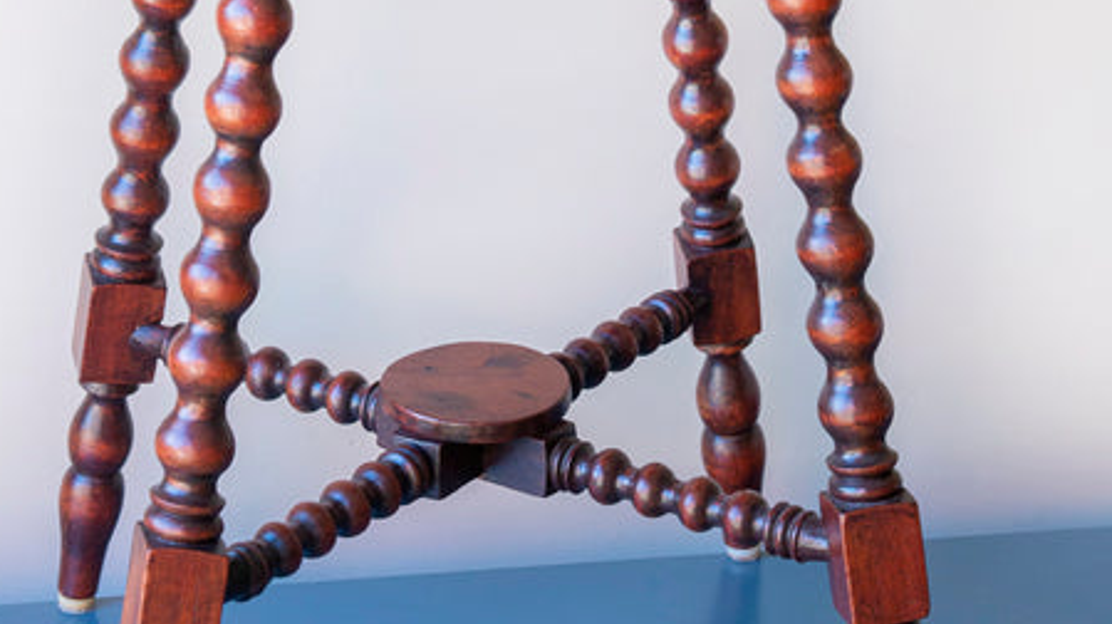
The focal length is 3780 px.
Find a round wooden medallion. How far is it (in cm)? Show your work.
Pixel: (474, 394)
Edge pixels: (380, 397), (568, 392)
Size in pixels = √((568 − 380)² + (397 − 392)²) = 188 px
Physical size ≈ 10.3 cm
Distance from the camera = focal length × physical size / size in pixels = 3780 × 10.3 / 188 = 207.1 cm
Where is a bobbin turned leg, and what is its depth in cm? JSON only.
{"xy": [226, 216], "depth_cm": 181.1}
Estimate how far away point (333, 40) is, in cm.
222.8
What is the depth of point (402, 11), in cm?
223.4
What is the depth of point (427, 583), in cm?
226.6
